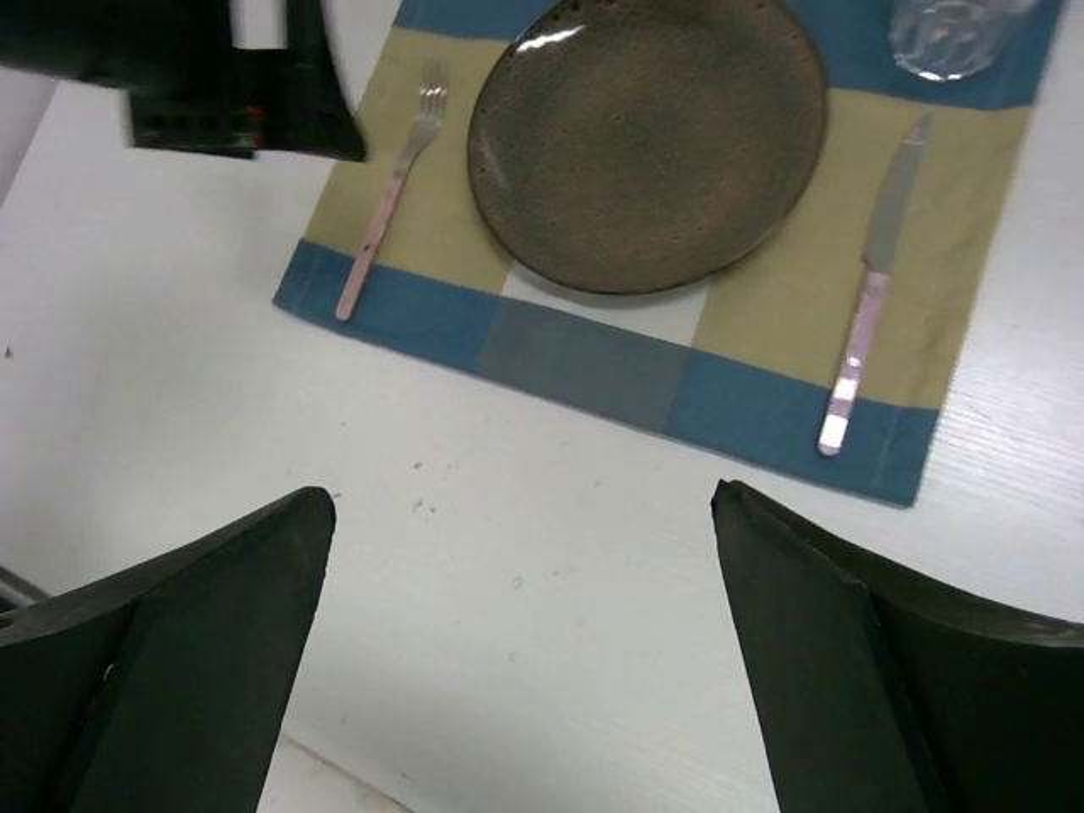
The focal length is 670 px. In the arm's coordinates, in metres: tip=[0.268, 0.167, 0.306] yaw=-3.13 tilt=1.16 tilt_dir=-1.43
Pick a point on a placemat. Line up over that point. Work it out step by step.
Placemat: pixel (720, 365)
Where the gripper would land: (666, 557)
Error right in the picture ≈ 0.041 m
Error up in the picture ≈ 0.117 m
Picture right, in the arm's axes = (cos(yaw), sin(yaw)) = (cos(-3.13), sin(-3.13)) = (-1.000, -0.012)
Picture up, in the arm's axes = (-sin(yaw), cos(yaw)) = (0.012, -1.000)
Move = error right × picture right + error up × picture up = 0.041 × (-1.000, -0.012) + 0.117 × (0.012, -1.000) = (-0.040, -0.117) m
New position = tip + move = (0.268, 0.167) + (-0.040, -0.117) = (0.228, 0.050) m
Distance to move = √((-0.040)² + (-0.117)²) = 0.124 m
Lined up before moving (within 0.02 m)? 0.124 ≥ 0.02, so no
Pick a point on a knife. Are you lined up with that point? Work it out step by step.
Knife: pixel (890, 212)
Where the gripper would land: (666, 557)
Error right in the picture ≈ 0.150 m
Error up in the picture ≈ 0.203 m
Picture right, in the arm's axes = (cos(yaw), sin(yaw)) = (cos(-3.13), sin(-3.13)) = (-1.000, -0.012)
Picture up, in the arm's axes = (-sin(yaw), cos(yaw)) = (0.012, -1.000)
Move = error right × picture right + error up × picture up = 0.150 × (-1.000, -0.012) + 0.203 × (0.012, -1.000) = (-0.148, -0.205) m
New position = tip + move = (0.268, 0.167) + (-0.148, -0.205) = (0.120, -0.038) m
Distance to move = √((-0.148)² + (-0.205)²) = 0.253 m
Lined up (within 0.02 m)? 0.253 ≥ 0.02, so no
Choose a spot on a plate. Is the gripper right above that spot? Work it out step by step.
Plate: pixel (646, 139)
Where the gripper would land: (666, 557)
Error right in the picture ≈ 0.004 m
Error up in the picture ≈ 0.279 m
Picture right, in the arm's axes = (cos(yaw), sin(yaw)) = (cos(-3.13), sin(-3.13)) = (-1.000, -0.012)
Picture up, in the arm's axes = (-sin(yaw), cos(yaw)) = (0.012, -1.000)
Move = error right × picture right + error up × picture up = 0.004 × (-1.000, -0.012) + 0.279 × (0.012, -1.000) = (-0.001, -0.279) m
New position = tip + move = (0.268, 0.167) + (-0.001, -0.279) = (0.267, -0.112) m
Distance to move = √((-0.001)² + (-0.279)²) = 0.279 m
Lined up (within 0.02 m)? 0.279 ≥ 0.02, so no
